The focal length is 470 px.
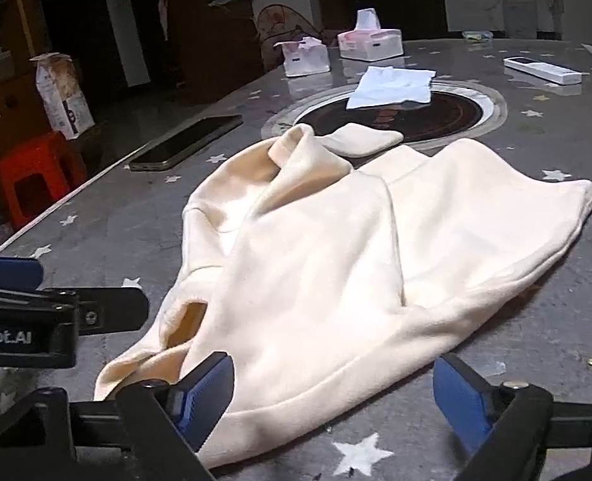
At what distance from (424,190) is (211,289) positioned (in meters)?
0.175

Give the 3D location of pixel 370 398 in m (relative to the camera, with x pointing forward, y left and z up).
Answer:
(0.203, -0.033, -0.072)

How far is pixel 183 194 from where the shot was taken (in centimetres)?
45.3

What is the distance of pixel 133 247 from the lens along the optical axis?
1.243 feet

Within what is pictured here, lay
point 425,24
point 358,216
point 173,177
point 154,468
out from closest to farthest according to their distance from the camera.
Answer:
point 154,468, point 358,216, point 173,177, point 425,24

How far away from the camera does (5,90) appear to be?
186.9cm

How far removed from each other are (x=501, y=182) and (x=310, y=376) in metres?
0.218

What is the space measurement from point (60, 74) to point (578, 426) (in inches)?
94.85

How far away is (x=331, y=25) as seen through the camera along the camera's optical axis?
4126 mm

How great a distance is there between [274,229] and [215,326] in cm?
8.6

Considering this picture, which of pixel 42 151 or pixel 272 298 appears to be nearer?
pixel 272 298

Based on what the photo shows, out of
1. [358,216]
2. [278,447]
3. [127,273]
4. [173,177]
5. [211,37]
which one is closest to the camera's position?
[278,447]

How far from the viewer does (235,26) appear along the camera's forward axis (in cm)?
384.3

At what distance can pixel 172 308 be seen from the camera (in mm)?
222

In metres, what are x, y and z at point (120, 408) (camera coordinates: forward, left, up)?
(0.084, 0.035, -0.033)

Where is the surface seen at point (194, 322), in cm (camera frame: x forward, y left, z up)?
(22.1, 5.0, -4.0)

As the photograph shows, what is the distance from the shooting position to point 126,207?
45.8 centimetres

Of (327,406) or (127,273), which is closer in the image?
(327,406)

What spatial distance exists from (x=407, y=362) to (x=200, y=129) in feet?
1.642

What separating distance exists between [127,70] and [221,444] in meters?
5.261

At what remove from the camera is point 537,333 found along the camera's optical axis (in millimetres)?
211

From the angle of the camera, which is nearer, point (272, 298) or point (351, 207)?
point (272, 298)

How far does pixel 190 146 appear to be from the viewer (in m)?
0.562
